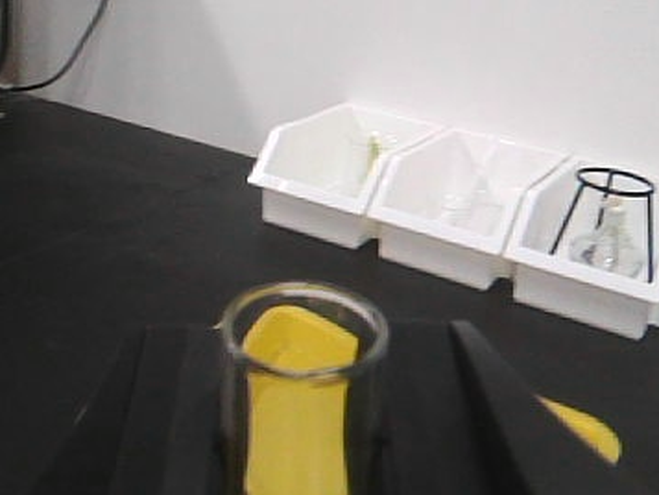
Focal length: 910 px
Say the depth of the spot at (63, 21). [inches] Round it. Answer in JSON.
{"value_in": 58}

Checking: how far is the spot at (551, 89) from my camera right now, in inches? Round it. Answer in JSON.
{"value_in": 44}

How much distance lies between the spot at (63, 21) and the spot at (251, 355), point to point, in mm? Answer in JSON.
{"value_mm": 1477}

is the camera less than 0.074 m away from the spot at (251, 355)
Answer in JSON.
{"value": false}

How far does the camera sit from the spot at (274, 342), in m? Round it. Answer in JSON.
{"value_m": 0.11}

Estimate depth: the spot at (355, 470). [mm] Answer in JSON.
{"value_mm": 99}

